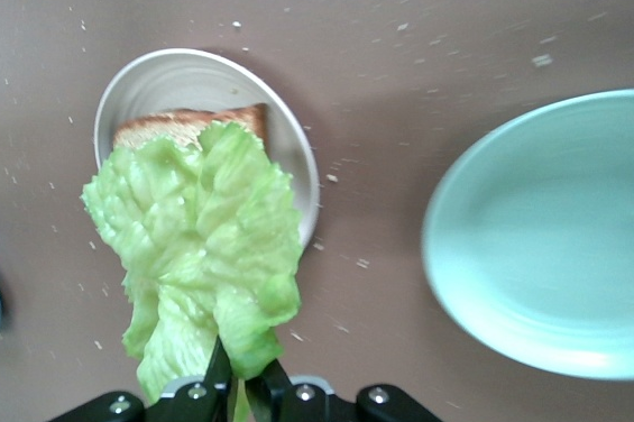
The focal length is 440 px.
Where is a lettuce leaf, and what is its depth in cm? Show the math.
Location: (201, 222)
Edge pixels: (174, 142), (237, 376)
Apparent size = √((237 − 174)² + (376 − 142)²) = 242 px
True size ≈ 8.6 cm
Depth = focal length × true size / apparent size = 440 × 8.6 / 242 = 15.6 cm
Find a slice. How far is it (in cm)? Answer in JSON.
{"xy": [183, 125], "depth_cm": 33.0}
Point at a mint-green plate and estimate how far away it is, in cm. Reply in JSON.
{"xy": [527, 234], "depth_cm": 29.2}
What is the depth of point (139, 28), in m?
0.34
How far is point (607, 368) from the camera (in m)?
0.29
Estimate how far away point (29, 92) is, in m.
0.40
